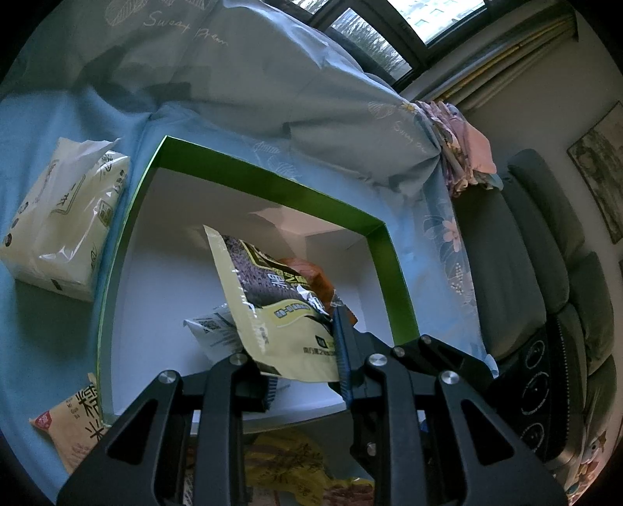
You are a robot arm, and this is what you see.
From the lens, the green-rimmed white box @ (273, 183) is about 8.5 inches away.
Pixel (290, 133) is more remote from the camera than the pale yellow-green sesame snack packet @ (269, 296) by 11.0 inches.
Relative to the camera, the yellow packet @ (284, 459) sits at a depth of 5.3 inches.
From where the picture was taken, pixel (194, 75) is about 10.1 inches away.
Between pixel (322, 119) and the white packet @ (210, 331), the greater distance from the camera belongs to pixel (322, 119).
Out of pixel (454, 138) and pixel (210, 178), the one further from the camera is pixel (454, 138).
